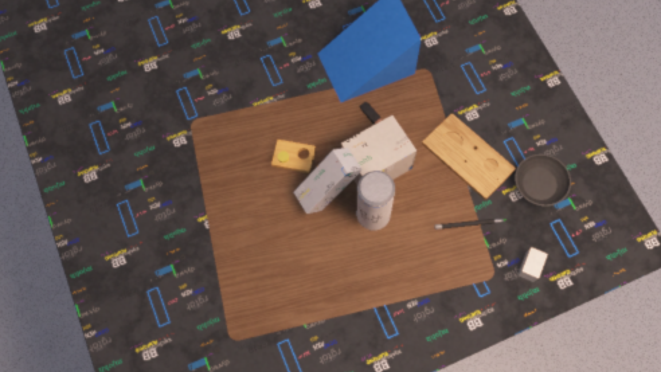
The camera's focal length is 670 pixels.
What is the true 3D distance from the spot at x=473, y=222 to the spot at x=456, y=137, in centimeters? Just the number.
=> 14.7
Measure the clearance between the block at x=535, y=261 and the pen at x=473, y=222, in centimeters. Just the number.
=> 5.9
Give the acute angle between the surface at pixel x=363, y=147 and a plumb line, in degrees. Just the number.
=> 90
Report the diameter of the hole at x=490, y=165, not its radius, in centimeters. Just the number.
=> 2.4
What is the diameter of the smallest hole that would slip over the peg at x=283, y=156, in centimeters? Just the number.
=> 1.8
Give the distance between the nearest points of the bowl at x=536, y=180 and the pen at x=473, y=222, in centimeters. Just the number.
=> 4.4
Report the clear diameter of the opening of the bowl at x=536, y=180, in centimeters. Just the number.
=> 8.3
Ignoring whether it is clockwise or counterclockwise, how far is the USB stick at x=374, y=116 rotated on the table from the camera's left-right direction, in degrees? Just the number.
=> 53
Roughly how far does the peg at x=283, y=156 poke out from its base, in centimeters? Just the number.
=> 0.6
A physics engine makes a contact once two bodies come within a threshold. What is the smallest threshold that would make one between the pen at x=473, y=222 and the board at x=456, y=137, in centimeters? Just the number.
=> 3.3
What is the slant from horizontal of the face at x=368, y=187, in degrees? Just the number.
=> 1
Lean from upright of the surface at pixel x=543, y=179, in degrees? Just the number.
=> 90
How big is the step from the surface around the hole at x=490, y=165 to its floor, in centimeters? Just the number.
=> 0.4
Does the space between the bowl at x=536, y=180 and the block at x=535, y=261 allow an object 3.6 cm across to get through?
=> Yes.
